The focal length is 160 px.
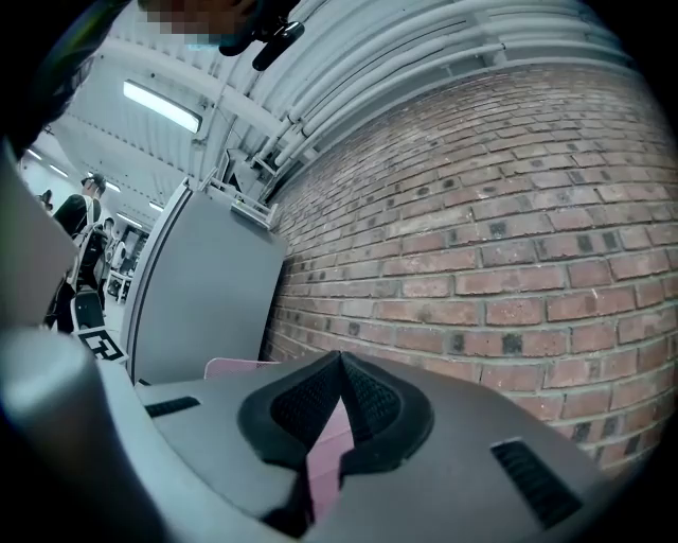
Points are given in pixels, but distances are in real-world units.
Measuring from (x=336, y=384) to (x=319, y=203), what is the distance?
2.995 feet

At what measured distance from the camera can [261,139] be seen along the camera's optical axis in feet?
4.75

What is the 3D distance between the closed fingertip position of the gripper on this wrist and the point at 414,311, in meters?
0.29

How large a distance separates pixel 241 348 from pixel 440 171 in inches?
38.09

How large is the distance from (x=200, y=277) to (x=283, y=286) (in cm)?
39.5

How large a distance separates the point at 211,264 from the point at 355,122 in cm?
155.2

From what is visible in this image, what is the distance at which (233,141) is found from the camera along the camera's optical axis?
143.9 centimetres

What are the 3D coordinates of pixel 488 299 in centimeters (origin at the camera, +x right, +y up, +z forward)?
(28.4, -5.6, 23.9)

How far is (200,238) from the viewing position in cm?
47.7

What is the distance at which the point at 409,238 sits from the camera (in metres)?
0.41

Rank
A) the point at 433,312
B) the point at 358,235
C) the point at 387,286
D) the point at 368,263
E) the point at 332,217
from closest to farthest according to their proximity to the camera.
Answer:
the point at 433,312 → the point at 387,286 → the point at 368,263 → the point at 358,235 → the point at 332,217

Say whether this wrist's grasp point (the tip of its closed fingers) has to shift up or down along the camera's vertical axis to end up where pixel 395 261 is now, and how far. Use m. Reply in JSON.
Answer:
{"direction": "up", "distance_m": 0.078}

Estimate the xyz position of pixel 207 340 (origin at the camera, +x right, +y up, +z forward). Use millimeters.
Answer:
(-496, -262, 464)

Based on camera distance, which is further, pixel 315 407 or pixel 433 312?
pixel 433 312

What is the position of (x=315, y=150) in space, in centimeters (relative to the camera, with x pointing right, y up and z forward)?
(-27.8, 131.4, 149.0)

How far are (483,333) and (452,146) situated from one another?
0.57m

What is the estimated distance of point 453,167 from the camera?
0.37 m

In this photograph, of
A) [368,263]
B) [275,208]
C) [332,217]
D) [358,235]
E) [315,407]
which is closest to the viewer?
[315,407]

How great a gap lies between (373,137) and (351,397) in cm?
112.3

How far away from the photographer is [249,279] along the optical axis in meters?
0.61

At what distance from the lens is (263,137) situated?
4.667ft

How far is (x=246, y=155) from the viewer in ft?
5.08

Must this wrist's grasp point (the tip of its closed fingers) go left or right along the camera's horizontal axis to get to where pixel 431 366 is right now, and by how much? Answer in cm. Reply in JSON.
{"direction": "right", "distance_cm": 19.0}

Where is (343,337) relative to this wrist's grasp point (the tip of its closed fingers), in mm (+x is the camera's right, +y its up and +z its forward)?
(16, -140, 333)

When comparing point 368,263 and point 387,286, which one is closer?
point 387,286

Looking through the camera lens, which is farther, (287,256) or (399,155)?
(287,256)

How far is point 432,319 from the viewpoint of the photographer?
30.3cm
